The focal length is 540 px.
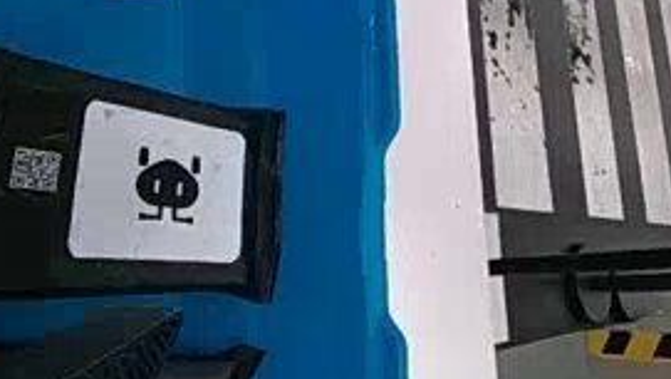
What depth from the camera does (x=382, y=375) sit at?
219mm

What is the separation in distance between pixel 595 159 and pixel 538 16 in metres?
0.734

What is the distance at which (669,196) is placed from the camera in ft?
10.191

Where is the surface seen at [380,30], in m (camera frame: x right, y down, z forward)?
(0.021, -0.073, 0.243)

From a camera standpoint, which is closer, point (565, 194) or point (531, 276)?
point (531, 276)

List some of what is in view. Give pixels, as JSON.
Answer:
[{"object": "labelled black packet", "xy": [154, 184]}]

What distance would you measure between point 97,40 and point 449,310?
0.260 m

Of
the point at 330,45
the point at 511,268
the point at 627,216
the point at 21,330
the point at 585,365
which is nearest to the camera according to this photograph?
the point at 21,330

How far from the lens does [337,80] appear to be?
0.246 m

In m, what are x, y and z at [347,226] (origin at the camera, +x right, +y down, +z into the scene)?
(0.006, 0.016, 0.233)

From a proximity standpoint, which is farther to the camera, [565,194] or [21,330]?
[565,194]

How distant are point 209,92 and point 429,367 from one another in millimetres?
210

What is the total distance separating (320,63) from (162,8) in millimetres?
78

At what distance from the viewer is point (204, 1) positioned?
0.868ft

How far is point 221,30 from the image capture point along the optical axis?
0.268 m

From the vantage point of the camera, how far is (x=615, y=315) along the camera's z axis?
2.260 m

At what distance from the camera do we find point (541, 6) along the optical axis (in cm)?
230.0

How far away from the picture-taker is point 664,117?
10.736 ft
